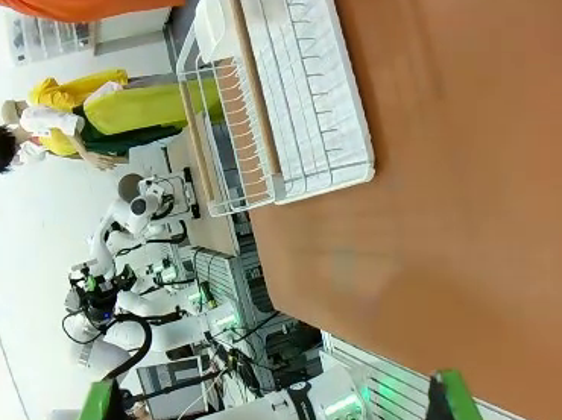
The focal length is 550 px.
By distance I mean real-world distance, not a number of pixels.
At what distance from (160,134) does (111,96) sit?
378 millimetres

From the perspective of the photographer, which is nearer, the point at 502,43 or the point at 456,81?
the point at 502,43

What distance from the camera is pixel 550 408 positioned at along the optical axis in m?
0.460

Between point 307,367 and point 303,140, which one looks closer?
point 303,140

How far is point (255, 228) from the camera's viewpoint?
133.0cm

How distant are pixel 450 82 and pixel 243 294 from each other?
1.800 metres

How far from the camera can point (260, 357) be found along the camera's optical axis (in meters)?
2.248

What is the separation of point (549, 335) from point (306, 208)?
22.93 inches

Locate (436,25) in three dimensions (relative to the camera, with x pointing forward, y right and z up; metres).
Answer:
(0.518, 0.154, 0.187)

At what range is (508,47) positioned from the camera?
43.4 cm

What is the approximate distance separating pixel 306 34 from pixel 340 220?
0.966 feet

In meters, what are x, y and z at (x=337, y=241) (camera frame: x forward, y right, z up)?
(0.878, 0.091, -0.050)

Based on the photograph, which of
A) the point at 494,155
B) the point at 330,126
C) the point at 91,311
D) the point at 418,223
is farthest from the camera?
the point at 91,311

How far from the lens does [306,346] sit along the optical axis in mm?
2485

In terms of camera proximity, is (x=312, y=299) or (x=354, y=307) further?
(x=312, y=299)

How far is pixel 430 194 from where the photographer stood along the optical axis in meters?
0.601

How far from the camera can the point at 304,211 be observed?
1.002 m

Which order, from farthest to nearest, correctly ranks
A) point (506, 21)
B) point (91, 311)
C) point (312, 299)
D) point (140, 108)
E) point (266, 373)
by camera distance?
point (140, 108)
point (266, 373)
point (91, 311)
point (312, 299)
point (506, 21)

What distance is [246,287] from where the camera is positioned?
2239 mm

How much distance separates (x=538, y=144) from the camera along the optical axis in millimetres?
428

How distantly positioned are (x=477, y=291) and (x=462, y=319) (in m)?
0.054

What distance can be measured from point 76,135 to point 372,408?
7.312 feet

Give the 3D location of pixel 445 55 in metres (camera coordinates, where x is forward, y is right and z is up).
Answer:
(0.519, 0.162, 0.156)
